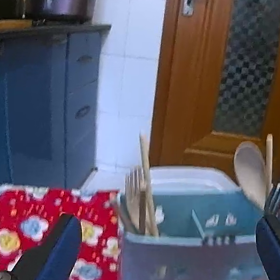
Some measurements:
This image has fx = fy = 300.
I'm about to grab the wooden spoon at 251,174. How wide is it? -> About 1.0 inches.
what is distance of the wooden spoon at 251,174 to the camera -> About 9.8 inches.
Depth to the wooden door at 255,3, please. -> About 49.0 inches.
